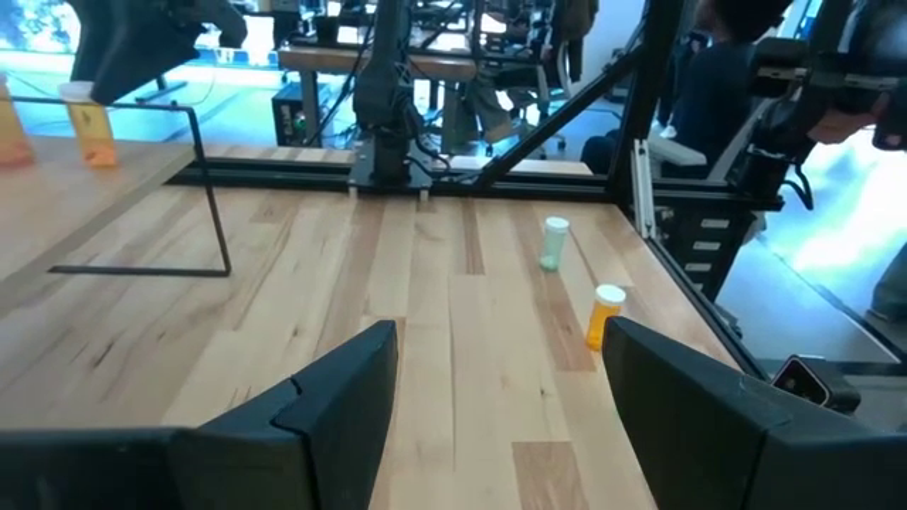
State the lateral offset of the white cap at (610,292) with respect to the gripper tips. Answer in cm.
right by 12.9

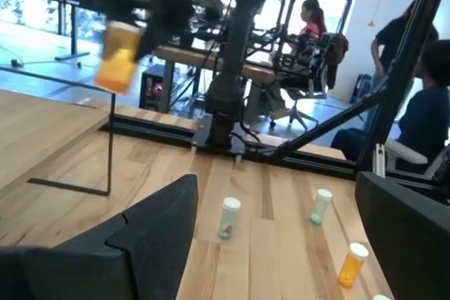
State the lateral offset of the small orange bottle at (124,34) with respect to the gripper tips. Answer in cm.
left by 13.9

